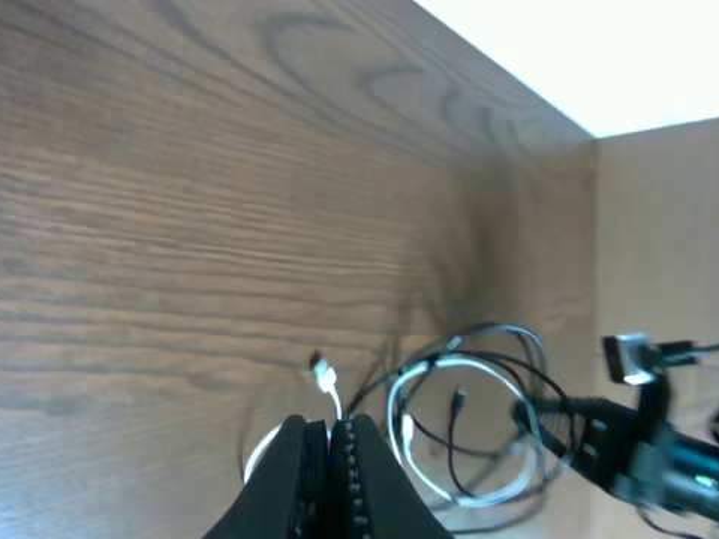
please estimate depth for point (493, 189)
Maybe 0.614 m.
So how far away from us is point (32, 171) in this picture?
Around 0.232 m.
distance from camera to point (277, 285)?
Roughly 0.353 m from the viewpoint.
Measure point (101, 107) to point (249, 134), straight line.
Somewhere around 0.100 m.
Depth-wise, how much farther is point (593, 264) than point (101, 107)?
by 0.679 m
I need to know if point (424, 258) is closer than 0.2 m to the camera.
No
